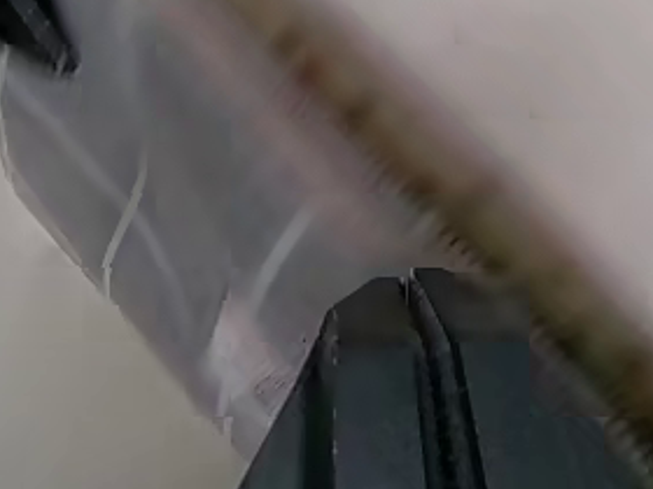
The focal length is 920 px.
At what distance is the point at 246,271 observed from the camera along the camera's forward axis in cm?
12.5

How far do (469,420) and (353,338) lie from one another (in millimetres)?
12

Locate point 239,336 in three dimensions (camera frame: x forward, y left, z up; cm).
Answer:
(13.2, 1.2, -1.3)

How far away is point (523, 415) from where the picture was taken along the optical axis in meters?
0.069

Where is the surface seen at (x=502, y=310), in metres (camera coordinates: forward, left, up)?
(0.082, -0.016, -0.006)

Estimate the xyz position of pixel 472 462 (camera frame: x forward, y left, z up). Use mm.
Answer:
(65, -10, -16)

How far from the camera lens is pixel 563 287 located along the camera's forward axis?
100mm

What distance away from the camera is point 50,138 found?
0.162m

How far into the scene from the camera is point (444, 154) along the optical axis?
0.107 m

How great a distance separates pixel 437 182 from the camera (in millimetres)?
104

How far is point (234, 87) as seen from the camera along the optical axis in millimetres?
114

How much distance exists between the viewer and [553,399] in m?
0.071

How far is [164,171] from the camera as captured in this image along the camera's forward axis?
0.442ft
